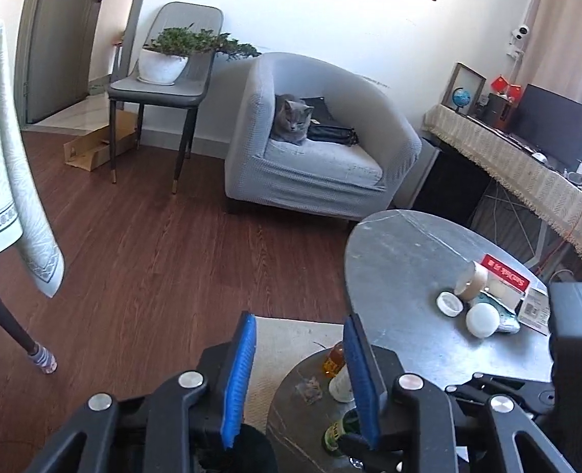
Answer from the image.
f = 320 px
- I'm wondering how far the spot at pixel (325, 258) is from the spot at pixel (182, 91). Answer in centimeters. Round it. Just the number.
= 89
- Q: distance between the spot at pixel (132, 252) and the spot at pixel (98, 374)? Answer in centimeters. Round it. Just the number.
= 45
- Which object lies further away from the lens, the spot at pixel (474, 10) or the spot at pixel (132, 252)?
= spot at pixel (474, 10)
